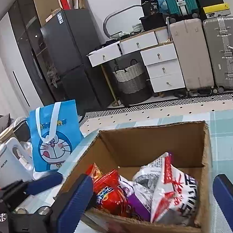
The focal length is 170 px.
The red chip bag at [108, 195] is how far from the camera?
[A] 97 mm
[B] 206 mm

B

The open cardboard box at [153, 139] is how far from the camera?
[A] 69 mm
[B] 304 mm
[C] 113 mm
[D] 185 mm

B

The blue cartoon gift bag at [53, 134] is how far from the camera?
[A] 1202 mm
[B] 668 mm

B

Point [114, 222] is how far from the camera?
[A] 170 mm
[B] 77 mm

A

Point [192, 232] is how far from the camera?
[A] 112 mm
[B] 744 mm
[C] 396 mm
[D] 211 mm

A

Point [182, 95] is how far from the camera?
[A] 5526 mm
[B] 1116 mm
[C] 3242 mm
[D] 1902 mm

D

